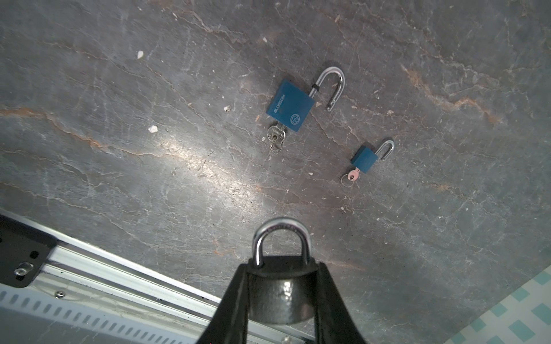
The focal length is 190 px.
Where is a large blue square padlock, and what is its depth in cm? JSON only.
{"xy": [289, 108], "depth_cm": 18.8}
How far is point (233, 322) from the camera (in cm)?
6.4
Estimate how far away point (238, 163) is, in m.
0.214
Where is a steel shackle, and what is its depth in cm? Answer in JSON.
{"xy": [287, 224], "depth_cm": 9.0}
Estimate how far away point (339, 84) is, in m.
0.198
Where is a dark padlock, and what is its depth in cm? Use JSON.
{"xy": [282, 276], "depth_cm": 8.3}
